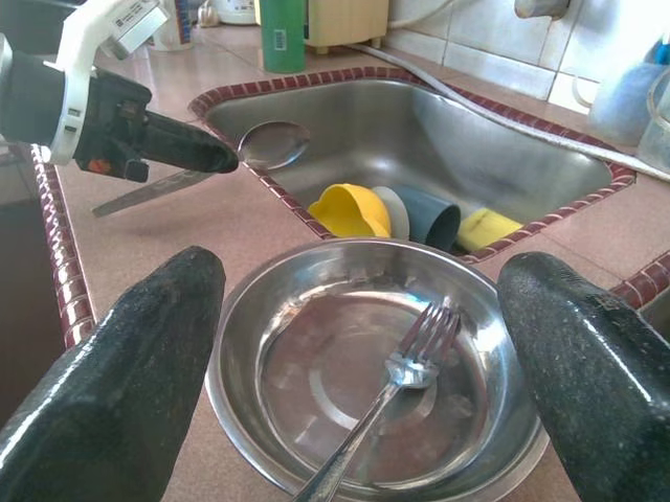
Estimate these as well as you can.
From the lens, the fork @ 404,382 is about 19.5 centimeters away.
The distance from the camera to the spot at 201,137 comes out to 29.3 centimeters.
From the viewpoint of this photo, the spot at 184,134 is 28.6 centimeters away.
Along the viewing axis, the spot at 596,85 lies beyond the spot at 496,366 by 29.3 centimeters.
